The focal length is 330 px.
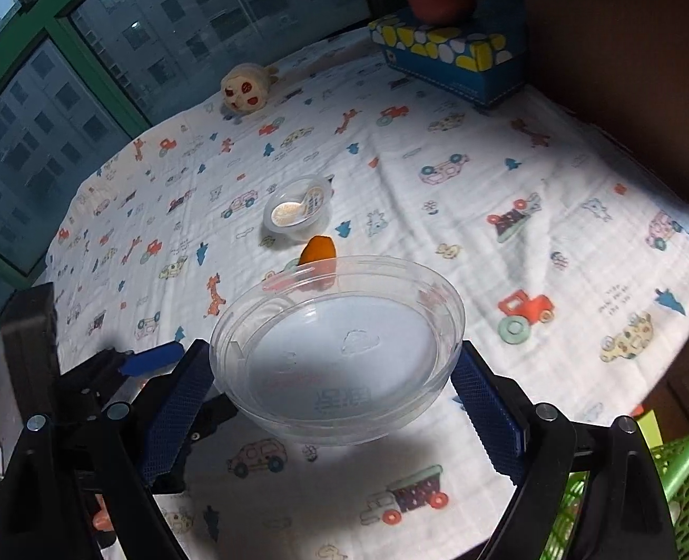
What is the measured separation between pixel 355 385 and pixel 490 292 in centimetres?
14.0

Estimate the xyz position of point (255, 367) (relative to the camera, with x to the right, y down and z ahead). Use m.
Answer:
(-0.036, 0.037, 0.128)

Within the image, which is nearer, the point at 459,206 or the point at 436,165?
the point at 459,206

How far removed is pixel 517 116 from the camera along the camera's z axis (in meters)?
0.283

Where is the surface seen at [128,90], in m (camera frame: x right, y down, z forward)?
(-0.435, -0.375, 0.464)

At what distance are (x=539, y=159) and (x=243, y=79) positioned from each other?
0.457m

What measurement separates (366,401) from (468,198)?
0.211m

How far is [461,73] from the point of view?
0.288 m

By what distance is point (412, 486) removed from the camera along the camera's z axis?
0.548 feet

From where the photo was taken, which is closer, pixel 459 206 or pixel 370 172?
pixel 459 206

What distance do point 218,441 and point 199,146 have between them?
496 millimetres

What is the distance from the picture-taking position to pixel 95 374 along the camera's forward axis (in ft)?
0.624

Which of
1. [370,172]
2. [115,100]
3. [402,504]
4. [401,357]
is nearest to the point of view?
[401,357]

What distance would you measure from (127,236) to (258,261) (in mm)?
312

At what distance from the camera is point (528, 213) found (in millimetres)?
229

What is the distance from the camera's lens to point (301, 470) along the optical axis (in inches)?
7.76

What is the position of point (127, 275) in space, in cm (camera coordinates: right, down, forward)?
(-31.3, -0.1, 39.5)

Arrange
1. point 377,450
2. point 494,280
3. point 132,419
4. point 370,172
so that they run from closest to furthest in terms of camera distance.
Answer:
point 132,419 < point 377,450 < point 494,280 < point 370,172

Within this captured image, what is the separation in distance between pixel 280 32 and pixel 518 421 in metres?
0.730

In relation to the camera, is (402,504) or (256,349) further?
(402,504)

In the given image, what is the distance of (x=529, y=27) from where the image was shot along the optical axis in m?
0.221

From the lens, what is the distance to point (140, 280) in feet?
1.229

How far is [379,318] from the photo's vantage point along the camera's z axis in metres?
0.140
